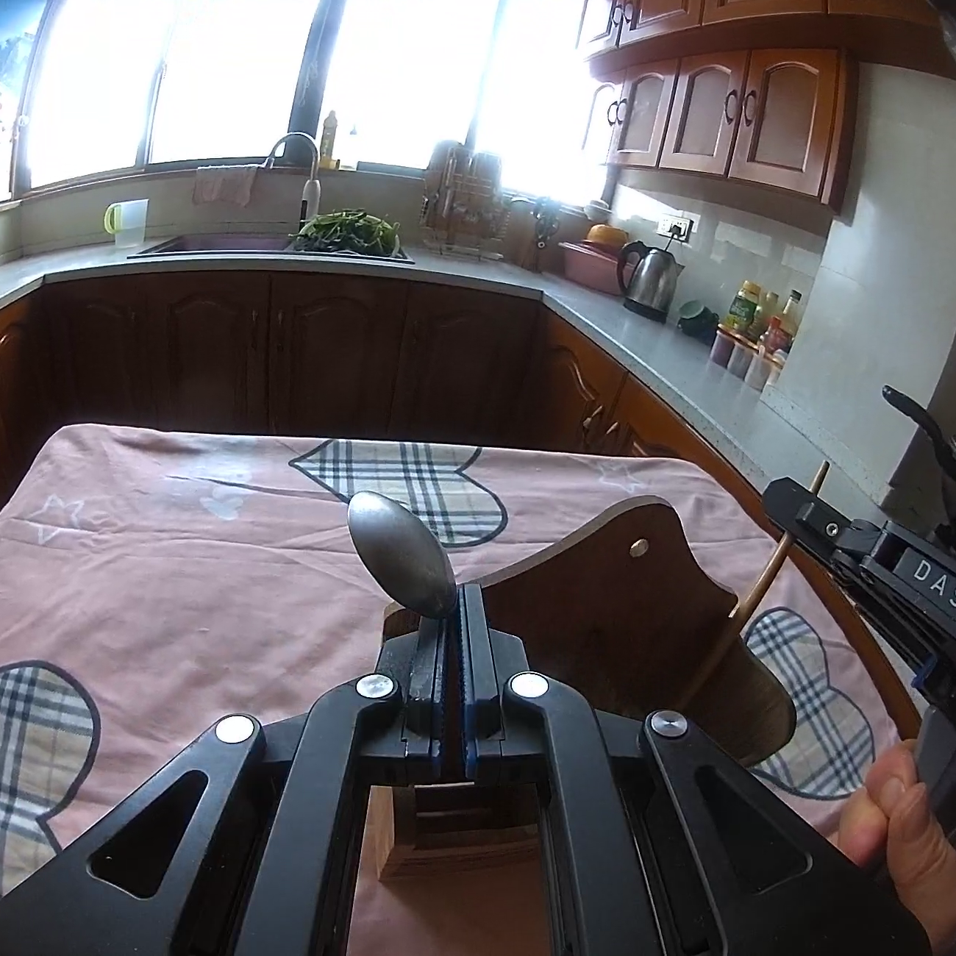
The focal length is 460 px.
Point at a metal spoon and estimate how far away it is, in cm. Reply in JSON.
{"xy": [396, 546], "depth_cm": 9.9}
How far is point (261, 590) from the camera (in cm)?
27.9
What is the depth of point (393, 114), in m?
1.305
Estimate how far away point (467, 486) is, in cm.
42.0
